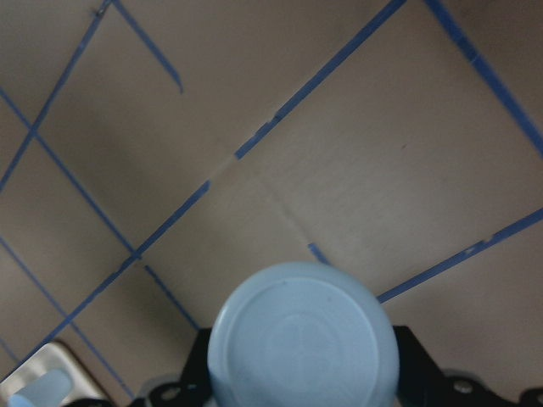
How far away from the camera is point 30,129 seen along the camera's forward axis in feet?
1.63

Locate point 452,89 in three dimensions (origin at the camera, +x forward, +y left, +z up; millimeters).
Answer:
(372, -169, 108)

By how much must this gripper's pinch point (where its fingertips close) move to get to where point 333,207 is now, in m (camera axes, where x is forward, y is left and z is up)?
(0.265, -0.053, 0.054)

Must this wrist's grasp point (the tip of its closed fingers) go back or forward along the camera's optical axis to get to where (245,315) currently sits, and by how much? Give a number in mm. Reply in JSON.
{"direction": "back", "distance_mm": 27}

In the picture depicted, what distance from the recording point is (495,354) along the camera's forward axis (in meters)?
0.42

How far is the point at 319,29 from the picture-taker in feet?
1.27

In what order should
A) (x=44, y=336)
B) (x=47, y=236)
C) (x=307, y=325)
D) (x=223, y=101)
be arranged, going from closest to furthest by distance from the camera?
(x=307, y=325), (x=223, y=101), (x=47, y=236), (x=44, y=336)

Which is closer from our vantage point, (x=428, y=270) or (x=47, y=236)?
(x=428, y=270)

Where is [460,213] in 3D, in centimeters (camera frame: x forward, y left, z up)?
(39.5, -18.7, -1.0)

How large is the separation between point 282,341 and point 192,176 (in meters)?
0.35

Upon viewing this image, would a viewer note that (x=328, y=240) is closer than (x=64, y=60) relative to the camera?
Yes

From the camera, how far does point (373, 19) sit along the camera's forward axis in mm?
375

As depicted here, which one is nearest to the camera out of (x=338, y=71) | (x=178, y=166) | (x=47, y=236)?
(x=338, y=71)

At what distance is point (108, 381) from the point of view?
0.56m

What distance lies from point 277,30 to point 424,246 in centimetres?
26.7

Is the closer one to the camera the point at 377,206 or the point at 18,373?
the point at 377,206

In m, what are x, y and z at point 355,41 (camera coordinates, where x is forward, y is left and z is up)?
(0.383, -0.079, 0.157)

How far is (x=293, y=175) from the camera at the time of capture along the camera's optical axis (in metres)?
0.43

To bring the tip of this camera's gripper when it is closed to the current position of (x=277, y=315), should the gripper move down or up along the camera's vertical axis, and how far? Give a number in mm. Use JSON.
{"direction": "up", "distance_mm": 20}

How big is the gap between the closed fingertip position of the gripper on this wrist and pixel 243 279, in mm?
317

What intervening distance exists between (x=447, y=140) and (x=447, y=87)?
4.9 cm

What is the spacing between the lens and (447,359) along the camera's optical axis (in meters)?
0.43

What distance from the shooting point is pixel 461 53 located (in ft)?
1.19

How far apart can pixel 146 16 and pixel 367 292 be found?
0.41m

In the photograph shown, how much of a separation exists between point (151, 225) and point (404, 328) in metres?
0.39

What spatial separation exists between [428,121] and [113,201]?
0.38 metres

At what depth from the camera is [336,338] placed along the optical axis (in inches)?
5.05
